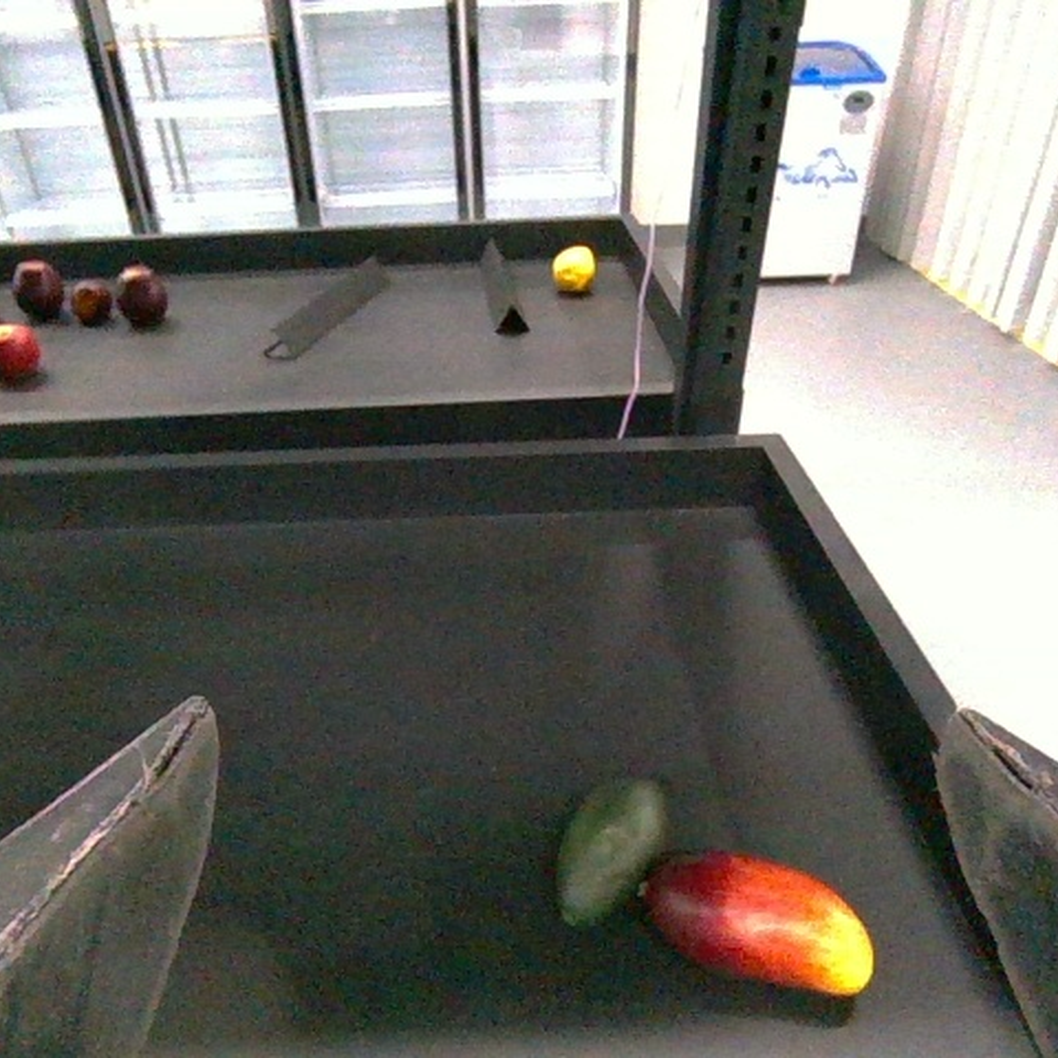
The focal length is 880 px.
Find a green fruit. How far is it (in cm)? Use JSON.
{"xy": [609, 849], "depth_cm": 49.5}
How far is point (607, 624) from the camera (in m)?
0.74
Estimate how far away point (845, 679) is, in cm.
67.1
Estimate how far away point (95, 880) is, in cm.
7.3
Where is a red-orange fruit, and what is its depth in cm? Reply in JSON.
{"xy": [761, 922], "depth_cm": 45.5}
